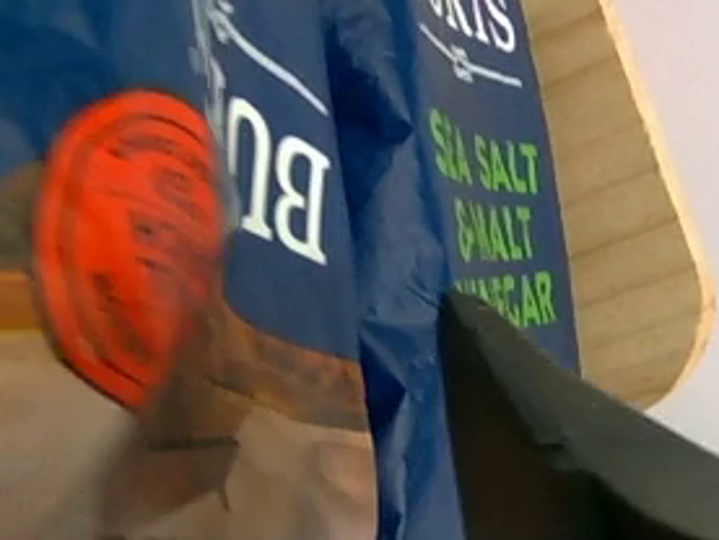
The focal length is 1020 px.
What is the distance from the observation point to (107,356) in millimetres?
88

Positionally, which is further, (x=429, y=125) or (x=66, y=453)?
(x=429, y=125)

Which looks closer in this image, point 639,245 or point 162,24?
point 162,24

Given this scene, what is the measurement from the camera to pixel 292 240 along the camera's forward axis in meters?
0.14

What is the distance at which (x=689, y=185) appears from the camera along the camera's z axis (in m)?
0.38

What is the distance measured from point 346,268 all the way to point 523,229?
0.352 ft

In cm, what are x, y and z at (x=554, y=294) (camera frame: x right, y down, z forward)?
(5.1, 0.6, 27.0)

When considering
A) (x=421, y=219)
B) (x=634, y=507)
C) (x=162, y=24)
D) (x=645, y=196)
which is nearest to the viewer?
(x=634, y=507)

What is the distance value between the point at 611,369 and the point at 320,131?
16.6cm

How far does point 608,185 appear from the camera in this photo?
291mm

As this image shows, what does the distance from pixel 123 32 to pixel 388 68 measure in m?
0.10

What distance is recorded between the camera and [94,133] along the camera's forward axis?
0.09 m

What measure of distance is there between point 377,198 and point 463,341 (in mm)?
54

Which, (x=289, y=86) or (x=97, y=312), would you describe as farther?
(x=289, y=86)

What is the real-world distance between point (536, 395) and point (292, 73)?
2.67 inches

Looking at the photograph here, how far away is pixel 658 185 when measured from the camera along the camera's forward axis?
28.5cm

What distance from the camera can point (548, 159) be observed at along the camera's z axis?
0.28 m

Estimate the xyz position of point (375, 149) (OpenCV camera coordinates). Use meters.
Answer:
(0.003, -0.022, 0.185)

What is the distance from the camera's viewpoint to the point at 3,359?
0.08m

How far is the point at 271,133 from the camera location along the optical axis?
14.0cm

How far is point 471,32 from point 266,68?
11.4cm

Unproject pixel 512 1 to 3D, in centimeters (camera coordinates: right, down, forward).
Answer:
(4.2, -7.3, 27.3)

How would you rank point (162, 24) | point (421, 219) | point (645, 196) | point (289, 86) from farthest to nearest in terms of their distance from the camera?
point (645, 196) → point (421, 219) → point (289, 86) → point (162, 24)
